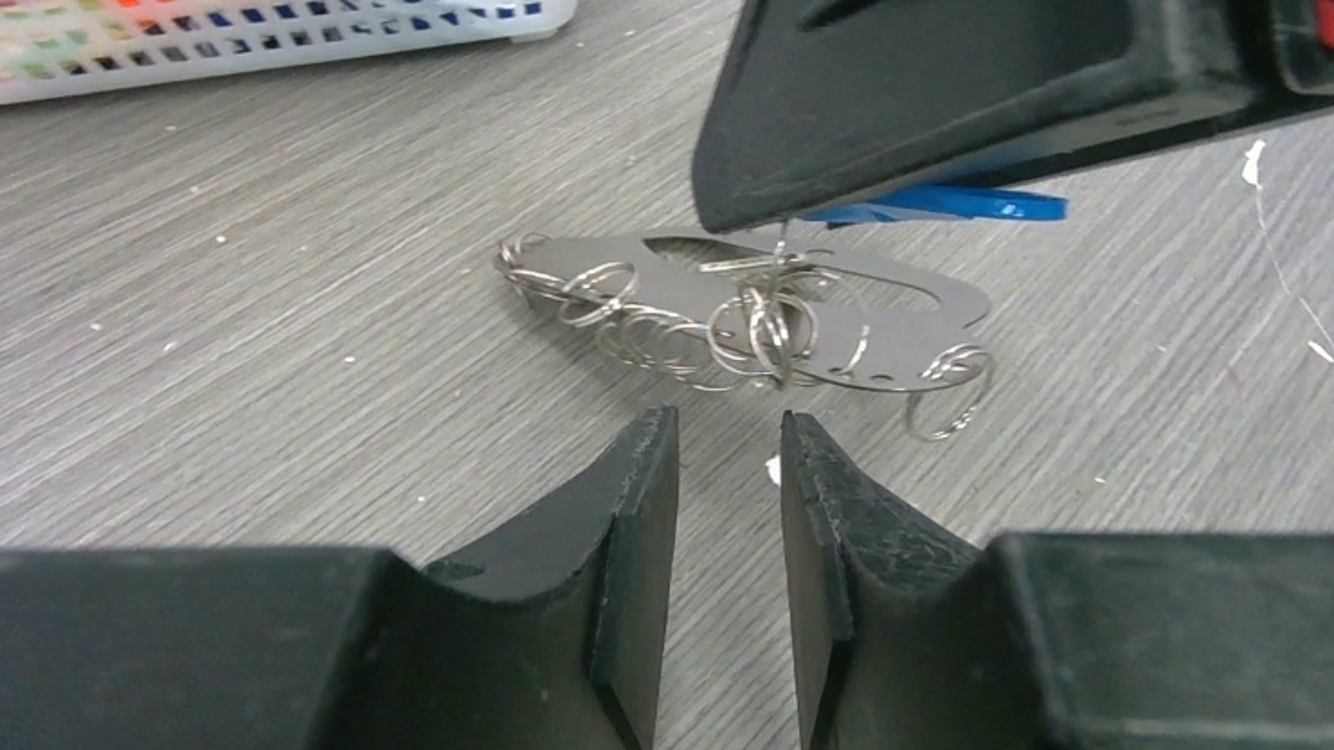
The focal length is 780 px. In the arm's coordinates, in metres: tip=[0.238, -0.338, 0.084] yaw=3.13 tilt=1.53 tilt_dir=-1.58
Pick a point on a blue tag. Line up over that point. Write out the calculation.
Blue tag: pixel (929, 202)
Spot straight below the gripper: (728, 426)
Gap right in the image ≈ 0.022 m
Gap up in the image ≈ -0.006 m, after correcting for the viewing angle (in raw pixels, the point is above the landing spot)
Image right, in the arm's axes = (cos(yaw), sin(yaw)) = (cos(3.13), sin(3.13)) = (-1.000, 0.012)
Image up, in the arm's axes = (-sin(yaw), cos(yaw)) = (-0.012, -1.000)
Move = gap right × image right + gap up × image up = 0.022 × (-1.000, 0.012) + (-0.006) × (-0.012, -1.000) = (-0.022, 0.006) m
New position = tip + move = (0.238, -0.338) + (-0.022, 0.006) = (0.216, -0.332) m
Length of the move = √((-0.022)² + 0.006²) = 0.023 m
Already lined up (within 0.02 m)? 0.023 ≥ 0.02, so no
